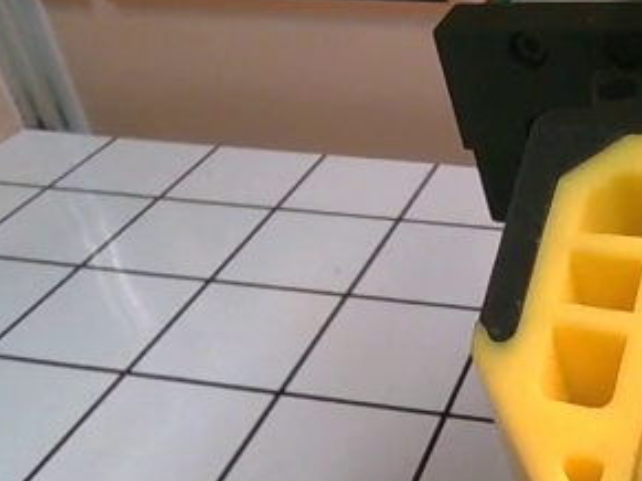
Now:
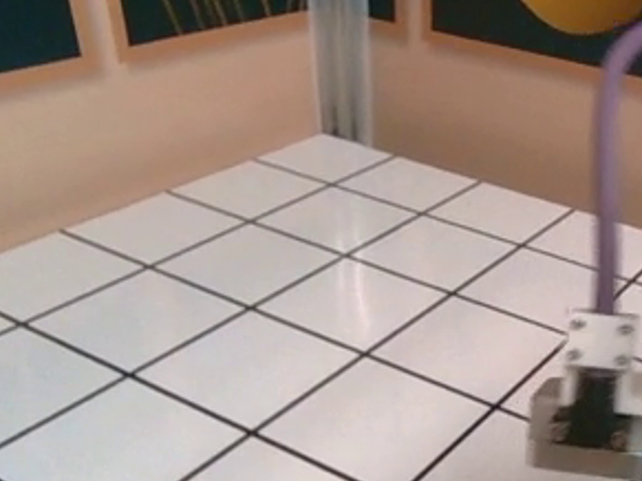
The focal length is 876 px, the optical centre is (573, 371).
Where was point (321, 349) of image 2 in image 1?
[73, 380]
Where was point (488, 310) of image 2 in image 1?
[252, 288]
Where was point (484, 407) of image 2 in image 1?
[267, 396]
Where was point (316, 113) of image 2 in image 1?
[10, 107]
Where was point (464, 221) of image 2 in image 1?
[208, 196]
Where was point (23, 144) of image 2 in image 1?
out of view
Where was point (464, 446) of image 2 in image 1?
[254, 445]
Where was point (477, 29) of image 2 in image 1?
out of view
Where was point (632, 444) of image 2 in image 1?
moved
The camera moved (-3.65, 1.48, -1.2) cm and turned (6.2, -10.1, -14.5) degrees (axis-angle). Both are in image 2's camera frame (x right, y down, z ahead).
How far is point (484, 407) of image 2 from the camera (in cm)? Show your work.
Match in image 1: (267, 396)
Lens distortion: small
Without the rotation = (267, 396) rotated by (-6.2, 10.1, 14.5) degrees = (421, 432)
Disparity in x = 421 - 484 = -63 px
Pixels from centre = 421 - 573 = -152 px
Depth = (focal length × move right - pixels from centre × move ahead) / disparity = (876 × (-3.65) - (-152) × (-1.2)) / (-63) = (-3197.4 - 182.4) / (-63) = -3379.8 / (-63) = 53.6 cm
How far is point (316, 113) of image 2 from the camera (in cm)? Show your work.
Match in image 1: (10, 107)
Lens distortion: too large to triangulate
Depth ≈ 92.3 cm
